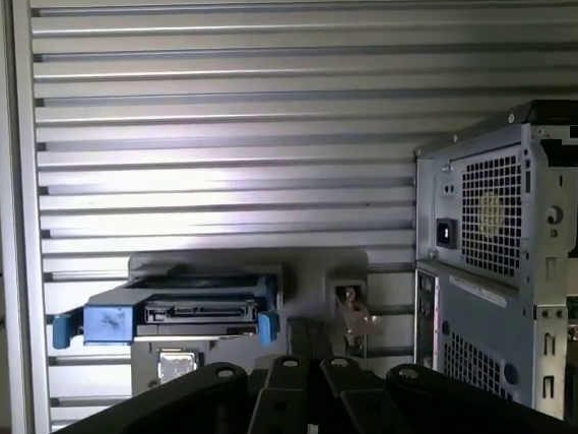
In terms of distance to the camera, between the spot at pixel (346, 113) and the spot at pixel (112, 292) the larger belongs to the spot at pixel (346, 113).
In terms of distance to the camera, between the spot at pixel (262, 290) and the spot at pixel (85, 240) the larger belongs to the spot at pixel (85, 240).
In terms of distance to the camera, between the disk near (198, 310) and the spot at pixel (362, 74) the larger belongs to the spot at pixel (362, 74).
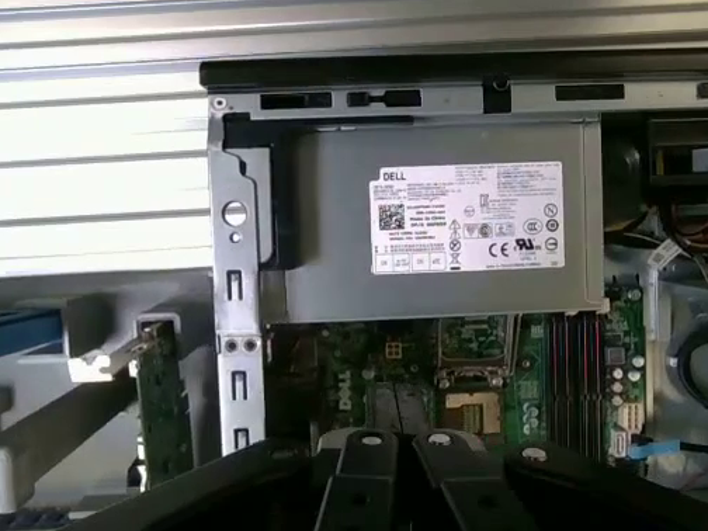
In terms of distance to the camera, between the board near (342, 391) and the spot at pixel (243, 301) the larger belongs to the board near (342, 391).
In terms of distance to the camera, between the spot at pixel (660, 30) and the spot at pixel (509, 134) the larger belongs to the spot at pixel (660, 30).
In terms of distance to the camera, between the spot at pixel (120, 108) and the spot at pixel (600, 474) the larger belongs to the spot at pixel (120, 108).
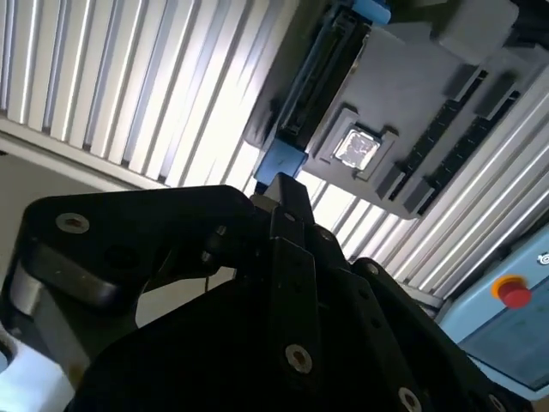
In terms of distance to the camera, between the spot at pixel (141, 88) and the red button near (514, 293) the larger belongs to the red button near (514, 293).
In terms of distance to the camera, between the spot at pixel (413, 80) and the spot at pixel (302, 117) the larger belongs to the spot at pixel (413, 80).
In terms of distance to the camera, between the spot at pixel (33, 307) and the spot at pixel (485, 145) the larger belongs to the spot at pixel (485, 145).
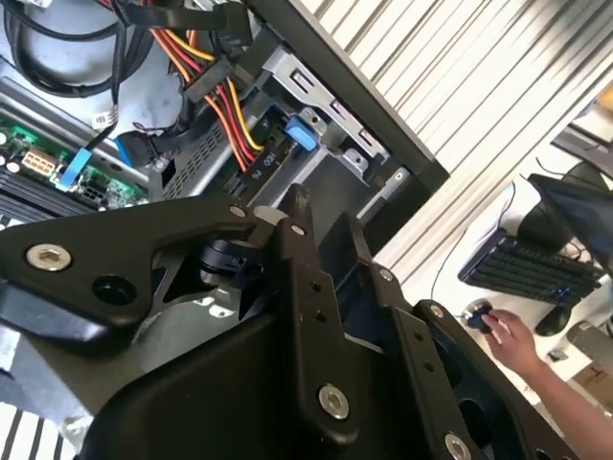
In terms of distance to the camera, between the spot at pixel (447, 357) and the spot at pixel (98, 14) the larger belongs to the spot at pixel (98, 14).
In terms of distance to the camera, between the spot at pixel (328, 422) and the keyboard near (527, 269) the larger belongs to the keyboard near (527, 269).
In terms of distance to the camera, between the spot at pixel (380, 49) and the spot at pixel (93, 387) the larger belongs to the spot at pixel (380, 49).
